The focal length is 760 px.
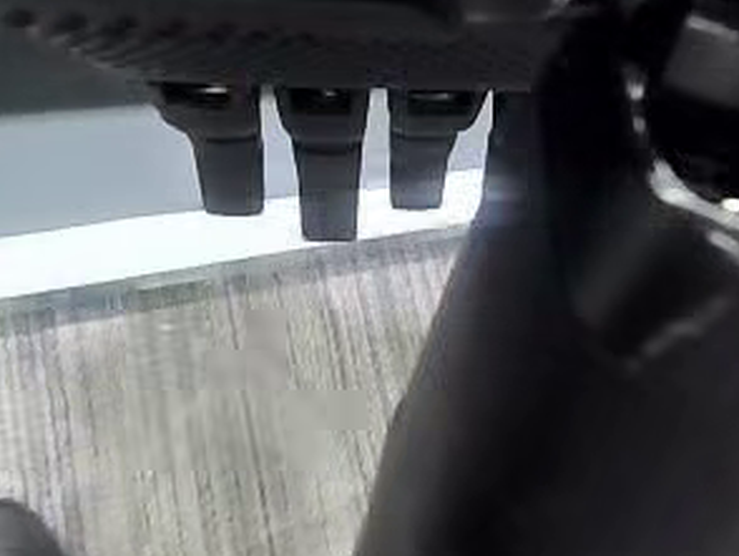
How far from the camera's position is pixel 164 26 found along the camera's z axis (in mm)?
67

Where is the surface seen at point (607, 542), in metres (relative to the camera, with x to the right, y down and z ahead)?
(0.021, 0.024, 0.070)

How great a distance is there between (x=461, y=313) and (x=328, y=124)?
0.055 metres

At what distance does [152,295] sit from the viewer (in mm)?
567

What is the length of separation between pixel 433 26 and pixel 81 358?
1.751 feet

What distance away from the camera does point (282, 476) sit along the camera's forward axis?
22.54 inches

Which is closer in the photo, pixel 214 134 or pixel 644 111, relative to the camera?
pixel 644 111

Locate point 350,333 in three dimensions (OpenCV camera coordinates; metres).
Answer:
(-0.015, 0.042, 0.603)

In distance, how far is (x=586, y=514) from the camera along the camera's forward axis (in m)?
0.069

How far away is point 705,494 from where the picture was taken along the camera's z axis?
0.063 metres

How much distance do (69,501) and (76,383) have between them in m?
0.078

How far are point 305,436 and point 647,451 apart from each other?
53.3 cm

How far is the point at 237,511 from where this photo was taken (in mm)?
561

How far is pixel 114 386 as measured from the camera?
55.3 centimetres

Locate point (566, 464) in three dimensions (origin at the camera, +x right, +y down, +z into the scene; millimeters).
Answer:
(17, 16, 67)

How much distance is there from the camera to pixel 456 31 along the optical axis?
0.064 metres

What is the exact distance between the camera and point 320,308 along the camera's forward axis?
59.9cm
